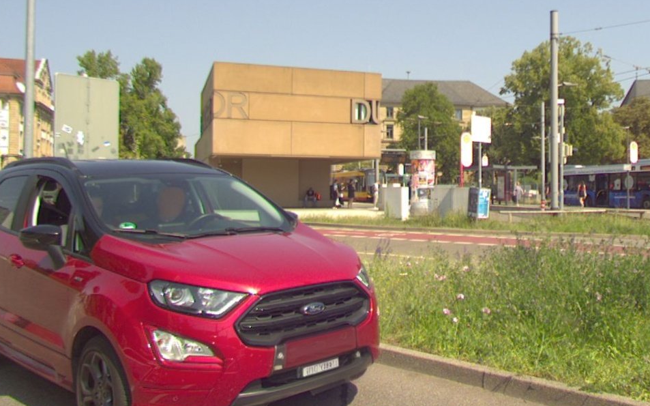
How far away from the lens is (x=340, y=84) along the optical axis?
123 feet

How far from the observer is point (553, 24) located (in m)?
21.6

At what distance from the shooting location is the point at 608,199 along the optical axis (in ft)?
133

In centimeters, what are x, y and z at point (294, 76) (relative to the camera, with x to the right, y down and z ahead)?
(-163, -664, 3700)

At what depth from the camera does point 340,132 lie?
3765 cm

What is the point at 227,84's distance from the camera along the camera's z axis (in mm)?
36303

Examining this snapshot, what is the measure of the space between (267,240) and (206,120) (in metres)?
38.0

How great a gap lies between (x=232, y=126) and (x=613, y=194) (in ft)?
75.5

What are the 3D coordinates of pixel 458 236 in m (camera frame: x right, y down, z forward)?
(3.74, 0.93, 18.98)

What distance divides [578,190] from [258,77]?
2279cm

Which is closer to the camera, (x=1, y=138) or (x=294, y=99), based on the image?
(x=294, y=99)

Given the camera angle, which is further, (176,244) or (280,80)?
(280,80)

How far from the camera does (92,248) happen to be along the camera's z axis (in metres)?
4.12

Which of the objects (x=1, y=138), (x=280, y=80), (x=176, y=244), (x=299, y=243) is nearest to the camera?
(x=176, y=244)

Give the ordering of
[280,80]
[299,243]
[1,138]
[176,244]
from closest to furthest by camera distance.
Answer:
[176,244] → [299,243] → [280,80] → [1,138]

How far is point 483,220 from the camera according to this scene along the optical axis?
2016 cm

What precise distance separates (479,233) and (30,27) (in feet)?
39.7

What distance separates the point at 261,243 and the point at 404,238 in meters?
14.8

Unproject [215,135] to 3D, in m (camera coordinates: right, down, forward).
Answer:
(-5.58, -3.40, 36.19)

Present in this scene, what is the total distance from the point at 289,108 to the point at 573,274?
3116 centimetres

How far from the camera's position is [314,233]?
4523 millimetres

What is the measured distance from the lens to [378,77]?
38.0 m
